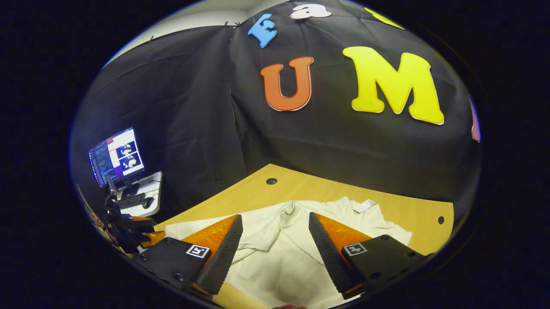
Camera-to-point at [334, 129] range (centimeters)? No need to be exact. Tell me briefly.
Its depth is about 49cm.
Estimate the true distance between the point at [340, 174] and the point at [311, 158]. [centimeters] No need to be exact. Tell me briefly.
Best guess: 16cm.
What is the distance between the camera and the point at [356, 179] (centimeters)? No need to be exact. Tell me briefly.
51cm or so.
